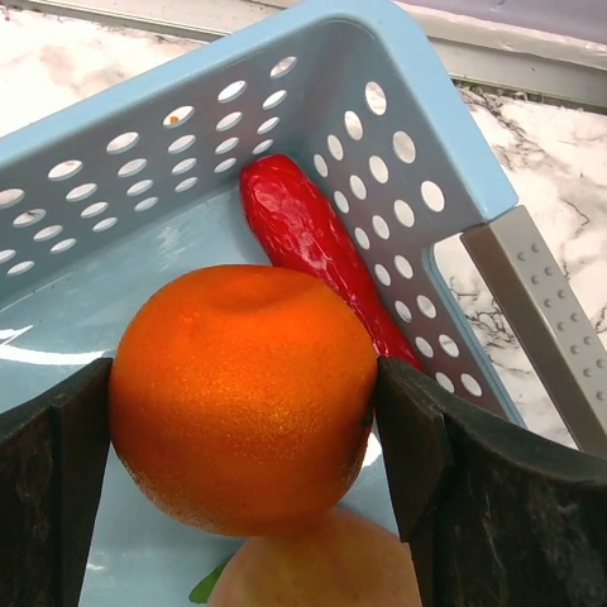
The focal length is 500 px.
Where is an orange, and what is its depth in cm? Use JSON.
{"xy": [243, 378], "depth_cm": 11.1}
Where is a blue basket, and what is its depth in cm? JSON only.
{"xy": [12, 259], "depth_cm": 15.3}
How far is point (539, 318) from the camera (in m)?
0.118
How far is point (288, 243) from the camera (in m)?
0.173
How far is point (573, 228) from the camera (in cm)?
21.4
